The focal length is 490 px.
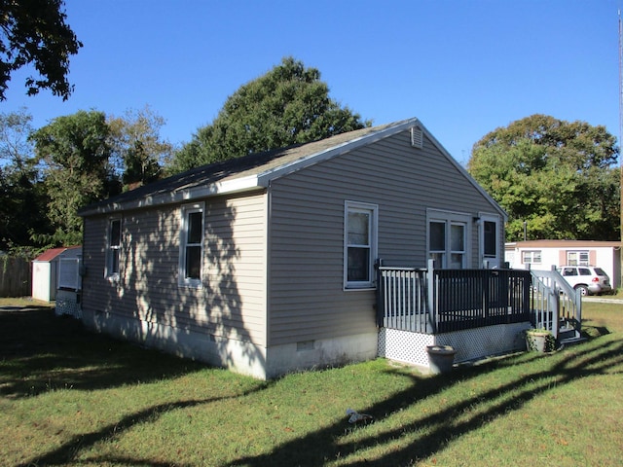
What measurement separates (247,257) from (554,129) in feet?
151

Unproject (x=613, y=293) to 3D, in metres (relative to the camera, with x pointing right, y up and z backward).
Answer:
(15.83, -3.14, -25.73)

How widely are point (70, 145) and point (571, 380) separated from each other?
32.2 metres

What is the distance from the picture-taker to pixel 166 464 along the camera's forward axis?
4.32 metres

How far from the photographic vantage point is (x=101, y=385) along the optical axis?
6938 millimetres

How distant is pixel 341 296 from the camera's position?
27.7 ft

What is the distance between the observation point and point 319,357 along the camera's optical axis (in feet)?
26.6

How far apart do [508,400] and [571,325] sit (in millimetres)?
6340

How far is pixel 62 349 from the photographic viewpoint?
959 centimetres

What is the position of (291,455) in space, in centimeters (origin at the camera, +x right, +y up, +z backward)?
(-19, -206, -456)

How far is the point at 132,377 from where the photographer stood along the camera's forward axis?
7.48 meters

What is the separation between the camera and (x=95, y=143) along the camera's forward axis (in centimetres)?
3216

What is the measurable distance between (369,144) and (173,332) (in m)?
5.11

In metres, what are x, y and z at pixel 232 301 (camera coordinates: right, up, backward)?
(-1.30, -1.11, -8.07)

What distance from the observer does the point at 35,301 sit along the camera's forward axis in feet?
64.9

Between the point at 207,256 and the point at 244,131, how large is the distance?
23.3 metres

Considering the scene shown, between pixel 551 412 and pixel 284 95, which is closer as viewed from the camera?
pixel 551 412

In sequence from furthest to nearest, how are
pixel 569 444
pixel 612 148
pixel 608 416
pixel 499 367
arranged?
pixel 612 148 → pixel 499 367 → pixel 608 416 → pixel 569 444

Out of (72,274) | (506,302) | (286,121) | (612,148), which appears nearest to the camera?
(506,302)

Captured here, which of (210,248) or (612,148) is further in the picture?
(612,148)

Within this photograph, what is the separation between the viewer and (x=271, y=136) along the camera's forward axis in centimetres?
3056

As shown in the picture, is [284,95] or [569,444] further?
[284,95]

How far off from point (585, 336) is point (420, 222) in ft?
17.5
